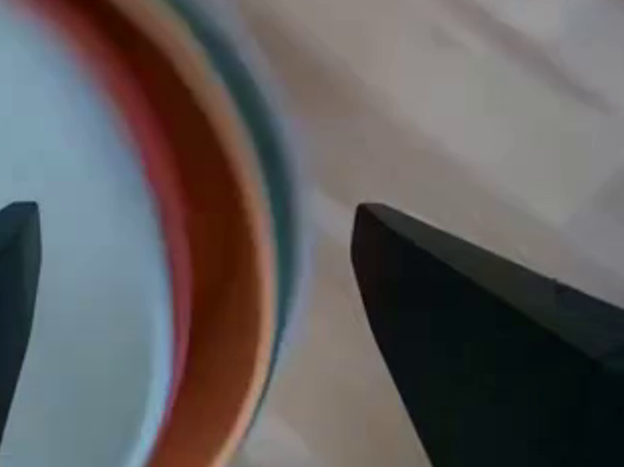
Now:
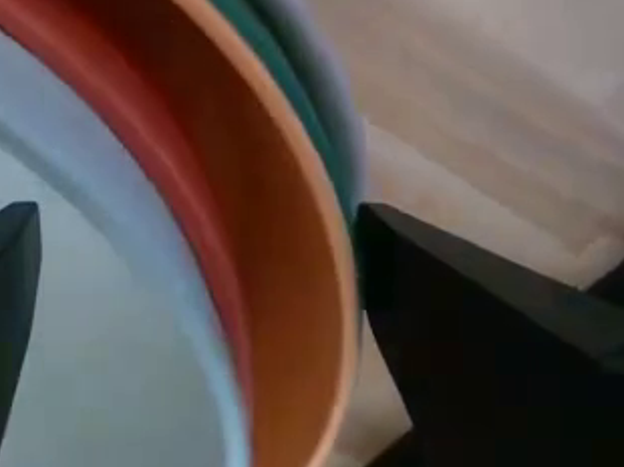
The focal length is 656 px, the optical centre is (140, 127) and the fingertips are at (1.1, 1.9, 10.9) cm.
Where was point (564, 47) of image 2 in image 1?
[528, 171]
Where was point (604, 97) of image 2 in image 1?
[565, 218]
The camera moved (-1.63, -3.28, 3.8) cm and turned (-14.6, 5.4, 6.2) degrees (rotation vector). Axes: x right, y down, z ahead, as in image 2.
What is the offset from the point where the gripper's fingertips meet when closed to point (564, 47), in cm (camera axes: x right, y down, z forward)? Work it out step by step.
In image 1: (528, 171)
Lens distortion: small
Without the rotation = (528, 171) rotated by (14.6, -5.4, -6.2) degrees = (450, -34)
Parallax in x = 450 - 564 = -114 px
Pixels from centre = 450 - 140 = 310 px
Depth = (focal length * move right - pixels from centre * move ahead) / parallax = (656 * (-1.63) - 310 * 3.8) / (-114) = (-1069.28 - 1178) / (-114) = -2247.28 / (-114) = 19.7 cm
Right of the camera ≈ 12.9 cm
Down from the camera ≈ -2.4 cm
Offset = (right, down, depth) - fingertips = (12.9, -2.4, 19.7) - (1.1, 1.9, 10.9) = (11.8, -4.3, 8.8) cm
Between the fingers? no
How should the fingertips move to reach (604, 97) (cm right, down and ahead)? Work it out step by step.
In image 1: (565, 218)
Lens distortion: small
Without the rotation = (565, 218) rotated by (14.6, -5.4, -6.2) degrees = (482, 9)
Parallax in x = 482 - 604 = -122 px
Pixels from centre = 482 - 140 = 342 px
Depth = (focal length * move right - pixels from centre * move ahead) / parallax = (656 * (-1.63) - 342 * 3.8) / (-122) = (-1069.28 - 1299.6) / (-122) = -2368.88 / (-122) = 19.4 cm
Right of the camera ≈ 13.9 cm
Down from the camera ≈ -0.9 cm
Offset = (right, down, depth) - fingertips = (13.9, -0.9, 19.4) - (1.1, 1.9, 10.9) = (12.8, -2.8, 8.5) cm
Between the fingers? no
